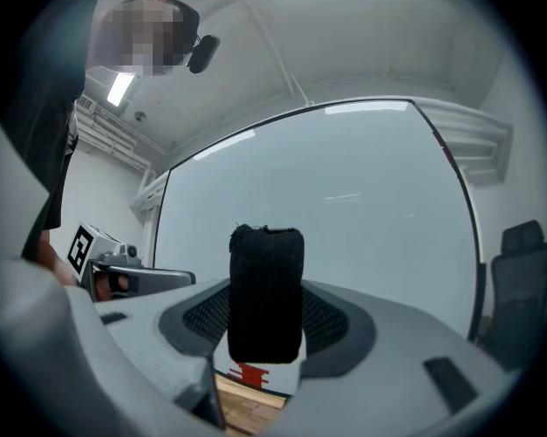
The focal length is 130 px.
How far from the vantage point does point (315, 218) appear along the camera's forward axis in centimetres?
31.4

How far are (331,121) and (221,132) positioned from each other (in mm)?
2243

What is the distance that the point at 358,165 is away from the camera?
30.5cm

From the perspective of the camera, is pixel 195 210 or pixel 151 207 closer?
pixel 195 210

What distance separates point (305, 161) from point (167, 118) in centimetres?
290.7

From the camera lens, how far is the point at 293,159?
1.249 ft

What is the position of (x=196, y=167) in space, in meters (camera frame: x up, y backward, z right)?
(0.251, -0.565, -0.374)

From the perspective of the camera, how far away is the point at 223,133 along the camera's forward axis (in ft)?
6.260

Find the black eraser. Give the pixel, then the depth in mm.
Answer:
(267, 291), 89 mm

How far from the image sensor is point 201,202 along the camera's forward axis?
1.572 ft

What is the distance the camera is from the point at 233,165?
0.467 metres

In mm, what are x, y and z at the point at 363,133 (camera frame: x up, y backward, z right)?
(264, -319, 279)

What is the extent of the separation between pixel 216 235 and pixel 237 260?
13.83 inches

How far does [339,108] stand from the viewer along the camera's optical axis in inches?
14.51

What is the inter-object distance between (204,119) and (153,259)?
2447mm

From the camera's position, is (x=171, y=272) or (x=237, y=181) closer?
(x=171, y=272)

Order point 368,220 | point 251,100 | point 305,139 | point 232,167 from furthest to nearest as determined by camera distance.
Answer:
1. point 251,100
2. point 232,167
3. point 305,139
4. point 368,220

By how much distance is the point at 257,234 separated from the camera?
98mm
